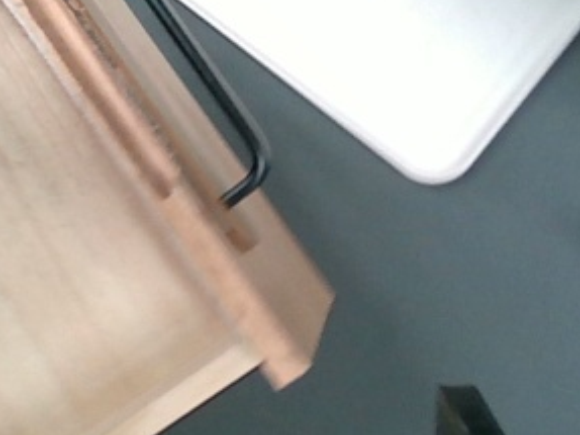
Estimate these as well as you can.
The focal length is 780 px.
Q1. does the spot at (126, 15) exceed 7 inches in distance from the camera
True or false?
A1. true

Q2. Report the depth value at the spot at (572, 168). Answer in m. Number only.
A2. 0.590

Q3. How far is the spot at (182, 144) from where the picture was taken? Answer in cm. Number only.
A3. 36.1

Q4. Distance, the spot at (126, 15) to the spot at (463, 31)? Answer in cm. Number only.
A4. 27.7

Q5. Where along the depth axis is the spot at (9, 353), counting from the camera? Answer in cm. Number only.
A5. 42.7

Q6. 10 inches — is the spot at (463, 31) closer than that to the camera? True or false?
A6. false

